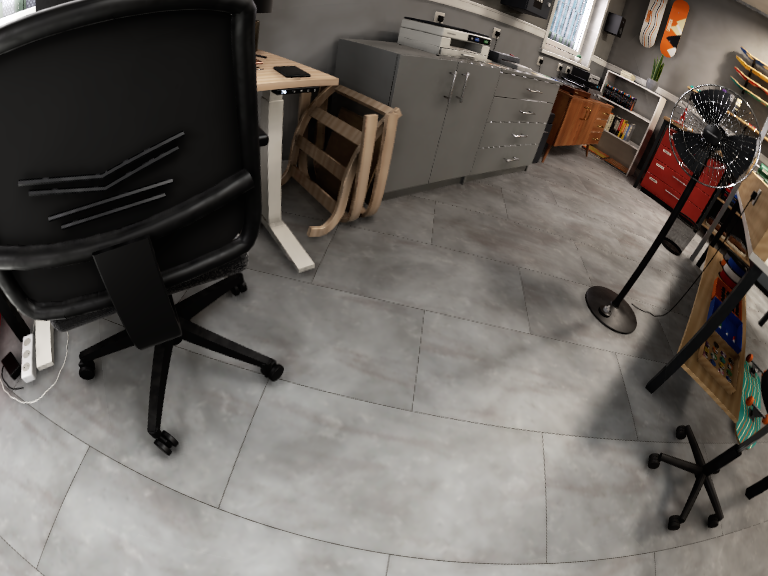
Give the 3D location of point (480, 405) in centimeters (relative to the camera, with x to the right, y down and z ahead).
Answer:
(31.3, 38.2, 111.2)

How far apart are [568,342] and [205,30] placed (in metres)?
1.55

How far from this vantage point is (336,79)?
3.045ft

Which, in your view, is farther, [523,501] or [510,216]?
[510,216]

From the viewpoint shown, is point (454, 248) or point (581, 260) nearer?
point (454, 248)

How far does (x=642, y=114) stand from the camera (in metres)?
3.24

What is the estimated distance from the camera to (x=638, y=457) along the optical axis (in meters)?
1.00

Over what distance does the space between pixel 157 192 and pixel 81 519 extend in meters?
0.91

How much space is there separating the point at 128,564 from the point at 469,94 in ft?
7.70

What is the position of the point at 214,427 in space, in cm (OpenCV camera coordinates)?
(-48.3, 39.7, 90.8)

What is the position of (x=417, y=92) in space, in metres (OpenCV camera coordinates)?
(0.155, -0.904, 1.512)

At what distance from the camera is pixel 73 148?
320mm

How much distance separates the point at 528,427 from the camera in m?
1.07

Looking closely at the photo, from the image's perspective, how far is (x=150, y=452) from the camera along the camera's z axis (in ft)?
2.63

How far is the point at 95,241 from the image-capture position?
410 mm

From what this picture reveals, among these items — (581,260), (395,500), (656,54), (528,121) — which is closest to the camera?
(395,500)

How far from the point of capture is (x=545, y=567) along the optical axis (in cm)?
73.0

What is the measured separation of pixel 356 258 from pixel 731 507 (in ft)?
6.65

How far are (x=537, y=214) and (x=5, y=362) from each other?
2.84 m

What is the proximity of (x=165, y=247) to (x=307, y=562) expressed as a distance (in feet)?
2.54

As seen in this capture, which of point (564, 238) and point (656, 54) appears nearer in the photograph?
point (564, 238)

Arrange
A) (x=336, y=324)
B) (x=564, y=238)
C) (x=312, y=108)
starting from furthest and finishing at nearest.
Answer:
(x=564, y=238) > (x=312, y=108) > (x=336, y=324)

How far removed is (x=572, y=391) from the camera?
3.932ft
